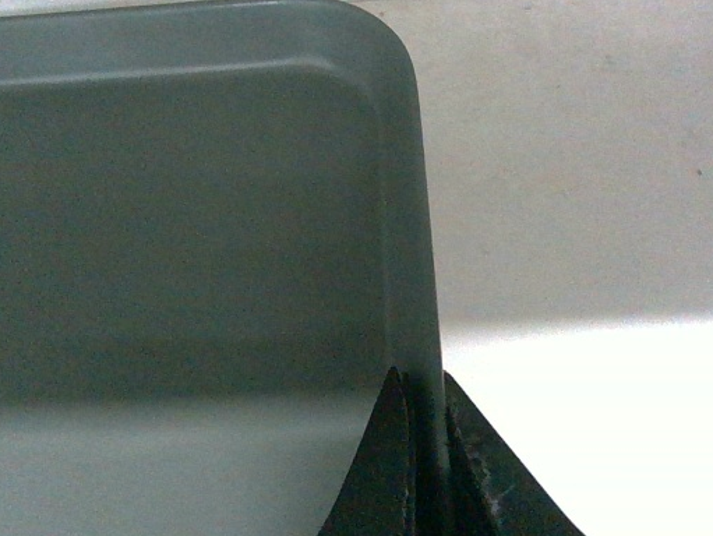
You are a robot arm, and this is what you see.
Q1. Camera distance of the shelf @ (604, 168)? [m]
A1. 0.26 metres

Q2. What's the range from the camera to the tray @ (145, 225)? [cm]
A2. 13 centimetres

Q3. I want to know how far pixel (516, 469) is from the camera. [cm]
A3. 8 centimetres

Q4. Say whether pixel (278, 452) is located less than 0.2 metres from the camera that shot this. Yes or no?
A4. yes

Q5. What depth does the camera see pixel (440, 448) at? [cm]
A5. 8 centimetres

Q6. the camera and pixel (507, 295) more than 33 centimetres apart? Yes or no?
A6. no

